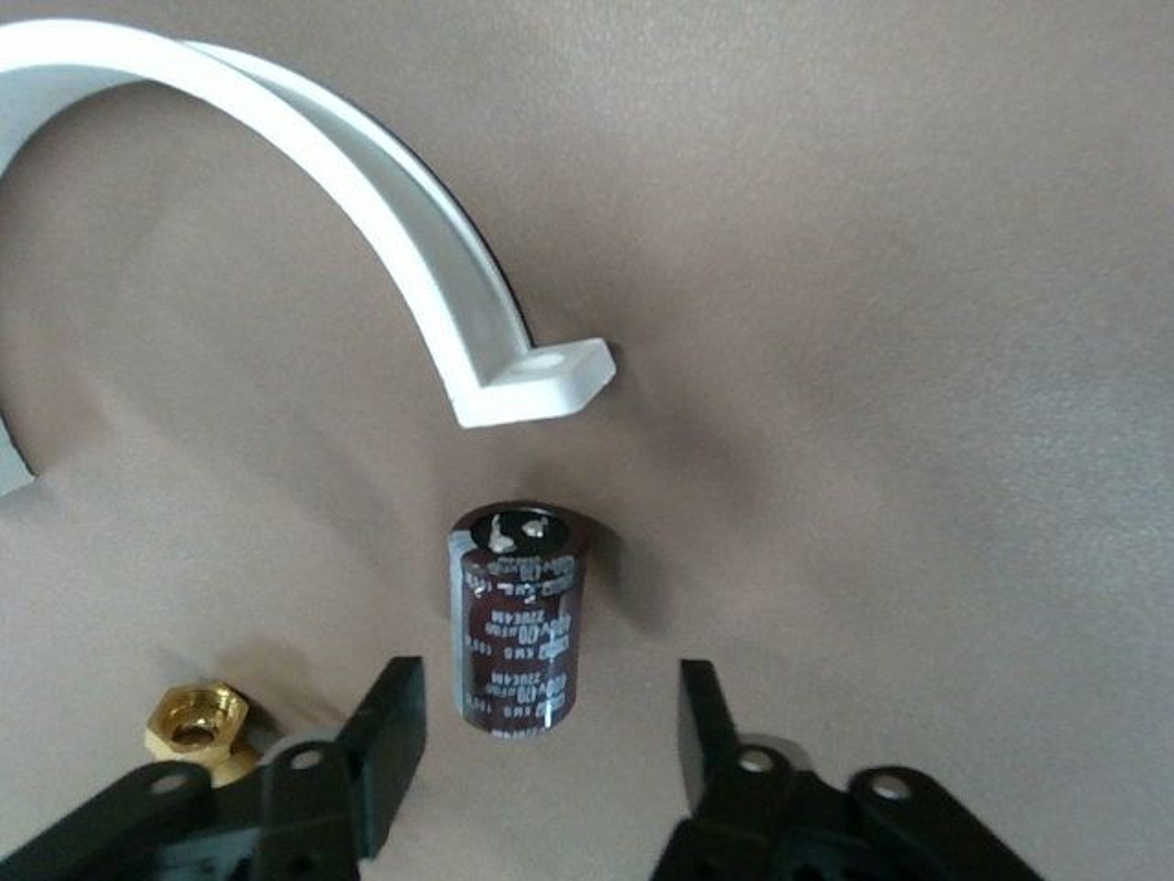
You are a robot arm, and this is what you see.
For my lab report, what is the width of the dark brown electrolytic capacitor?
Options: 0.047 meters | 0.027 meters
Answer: 0.027 meters
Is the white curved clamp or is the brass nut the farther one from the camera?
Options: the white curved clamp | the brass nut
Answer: the brass nut
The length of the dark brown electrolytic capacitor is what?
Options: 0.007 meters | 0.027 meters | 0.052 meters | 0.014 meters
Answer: 0.052 meters
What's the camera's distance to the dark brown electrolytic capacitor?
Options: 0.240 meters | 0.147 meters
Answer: 0.147 meters
